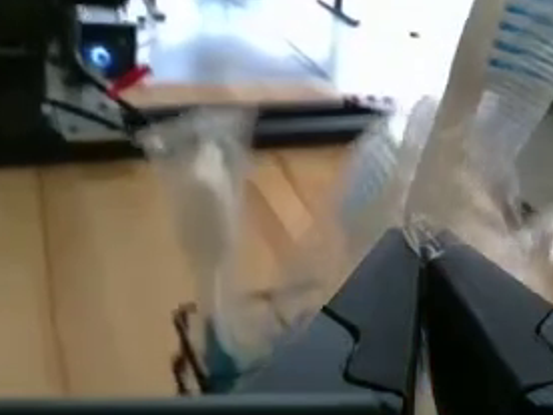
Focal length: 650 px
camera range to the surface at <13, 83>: 523 mm
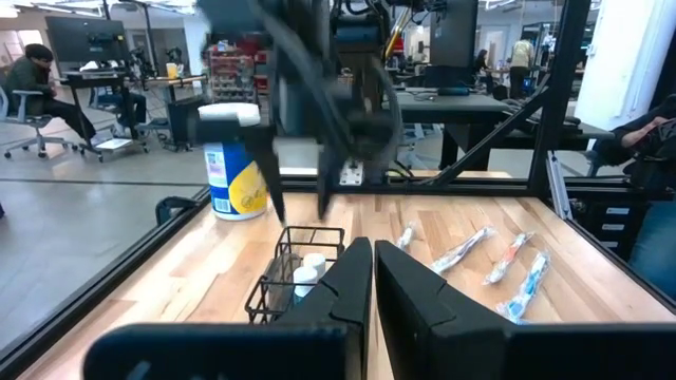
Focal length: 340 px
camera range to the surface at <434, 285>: 74 mm
